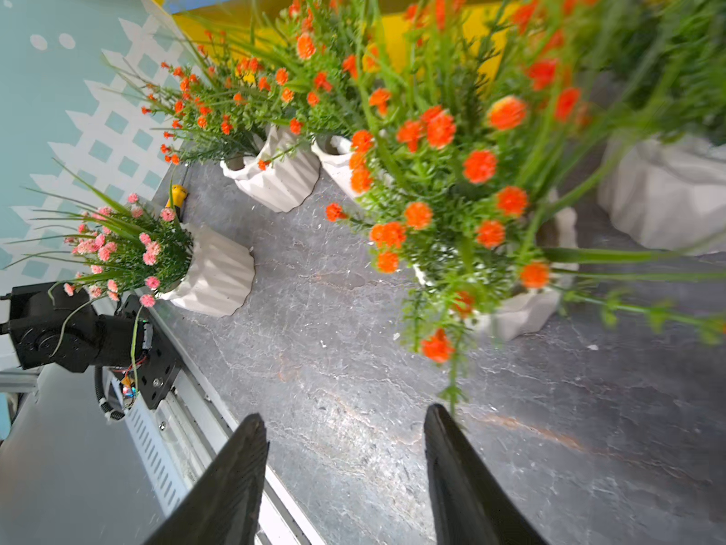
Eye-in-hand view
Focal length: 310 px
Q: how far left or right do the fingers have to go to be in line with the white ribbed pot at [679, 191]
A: Right 16.2 centimetres
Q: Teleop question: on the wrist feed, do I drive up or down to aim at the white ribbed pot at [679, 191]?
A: Up
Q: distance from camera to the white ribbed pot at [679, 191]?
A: Approximately 14.5 centimetres
